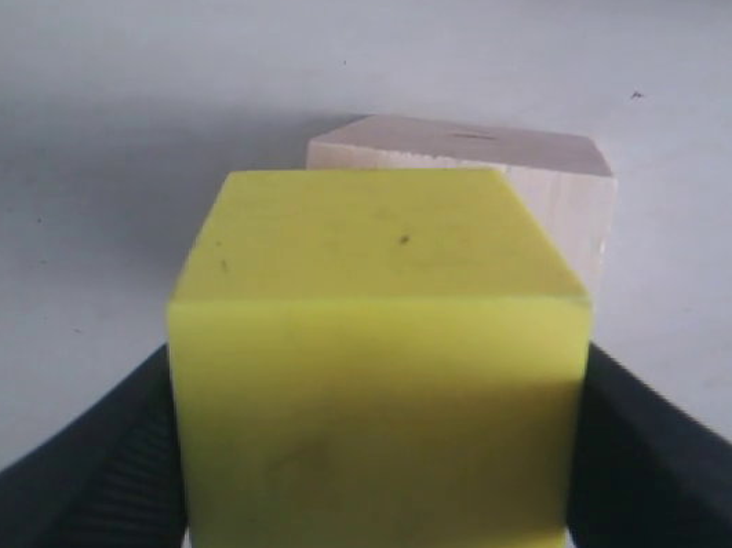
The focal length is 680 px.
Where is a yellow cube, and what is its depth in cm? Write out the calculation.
Pixel: (377, 364)
Opposite edges: (170, 362), (586, 362)
Size in the image = 586 - 170 = 416 px
Actual size ≈ 5.5 cm
Depth = focal length * actual size / size in the image = 680 * 5.5 / 416 = 9.0 cm
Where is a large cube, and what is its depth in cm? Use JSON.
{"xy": [535, 171], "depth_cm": 17.1}
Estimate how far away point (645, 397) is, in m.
0.09
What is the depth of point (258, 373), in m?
0.09
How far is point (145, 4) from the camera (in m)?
0.27
